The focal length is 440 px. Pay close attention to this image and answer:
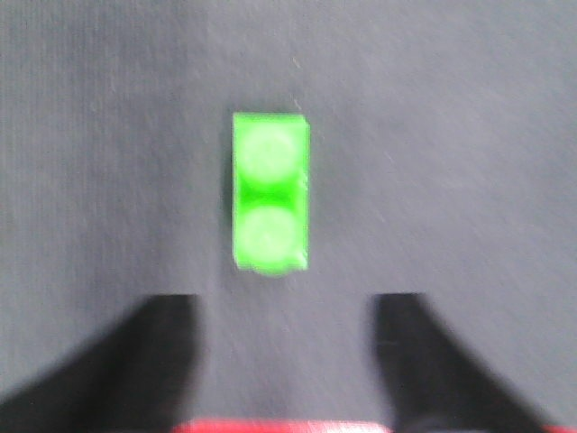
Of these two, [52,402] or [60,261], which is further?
[60,261]

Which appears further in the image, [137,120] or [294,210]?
[137,120]

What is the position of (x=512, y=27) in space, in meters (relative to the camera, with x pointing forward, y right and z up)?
(0.211, 0.111, 0.080)

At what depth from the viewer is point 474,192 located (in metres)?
0.221

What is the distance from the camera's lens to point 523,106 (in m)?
0.216

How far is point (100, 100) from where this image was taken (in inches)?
8.39

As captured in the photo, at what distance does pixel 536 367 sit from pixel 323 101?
0.576 feet

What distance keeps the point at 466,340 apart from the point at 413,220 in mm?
70

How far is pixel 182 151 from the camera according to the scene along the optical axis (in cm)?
21.6

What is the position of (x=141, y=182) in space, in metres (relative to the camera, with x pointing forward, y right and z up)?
(0.218, -0.066, 0.007)

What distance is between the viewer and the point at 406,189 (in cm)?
22.0

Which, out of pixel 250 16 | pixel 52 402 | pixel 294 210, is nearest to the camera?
pixel 52 402

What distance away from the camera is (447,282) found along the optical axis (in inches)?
8.91

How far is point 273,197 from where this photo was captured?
17.6 cm

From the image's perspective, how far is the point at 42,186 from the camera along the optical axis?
219 mm

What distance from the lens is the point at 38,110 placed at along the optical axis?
0.214 metres

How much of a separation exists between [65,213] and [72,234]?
0.035 feet

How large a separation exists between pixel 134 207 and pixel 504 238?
0.184 metres

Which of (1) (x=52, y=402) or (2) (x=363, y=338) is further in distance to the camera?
(2) (x=363, y=338)

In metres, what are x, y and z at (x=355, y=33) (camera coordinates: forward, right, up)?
(0.210, 0.037, 0.077)

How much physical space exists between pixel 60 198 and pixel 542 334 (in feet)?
0.826

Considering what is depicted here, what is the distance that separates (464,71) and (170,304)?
0.587ft

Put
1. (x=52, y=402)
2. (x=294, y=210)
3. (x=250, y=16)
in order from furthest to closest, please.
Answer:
(x=250, y=16)
(x=294, y=210)
(x=52, y=402)
